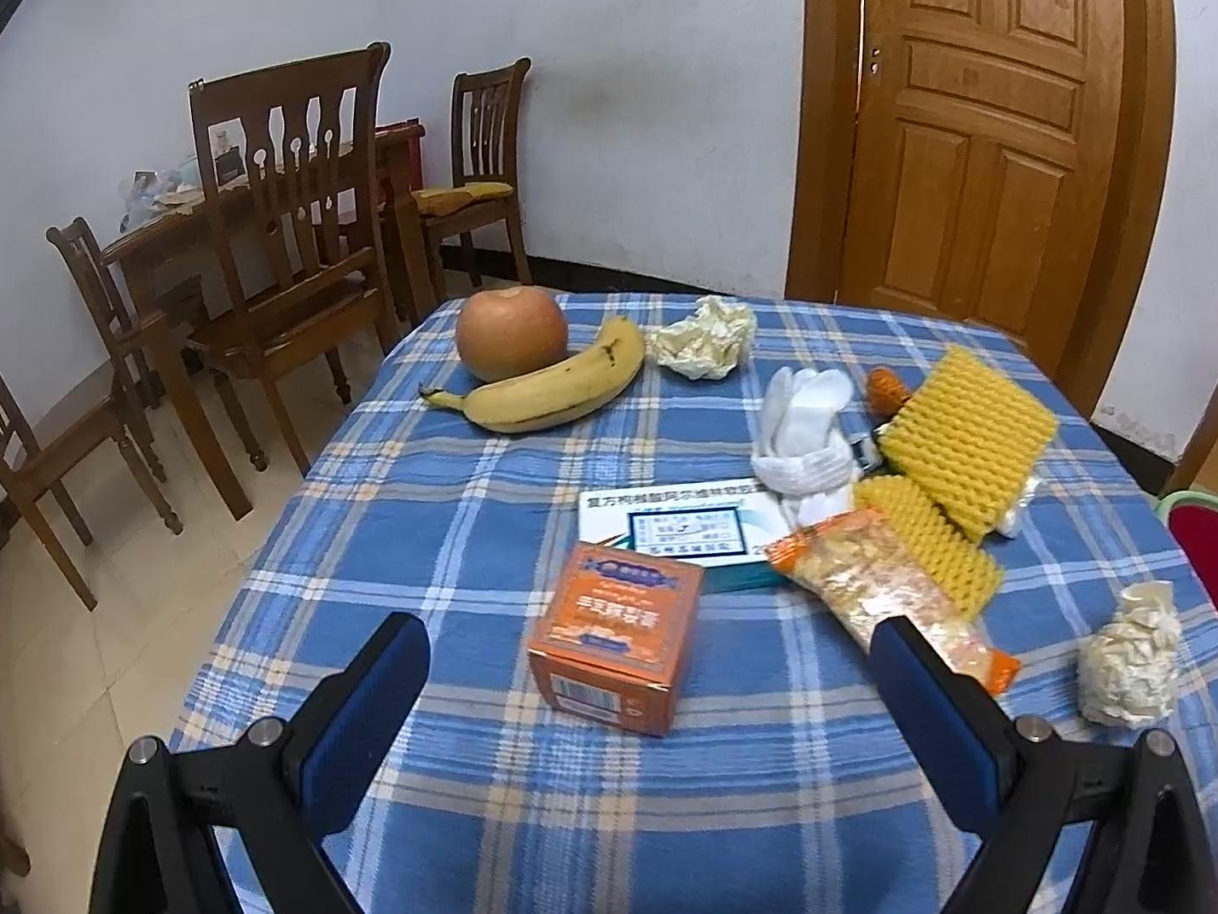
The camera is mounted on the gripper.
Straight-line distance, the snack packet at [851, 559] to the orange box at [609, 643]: 101 millimetres.
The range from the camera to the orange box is 146 millimetres.
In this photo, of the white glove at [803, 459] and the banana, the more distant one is the banana.
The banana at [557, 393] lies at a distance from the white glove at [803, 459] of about 141 millimetres.
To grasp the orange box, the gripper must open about 44 millimetres.
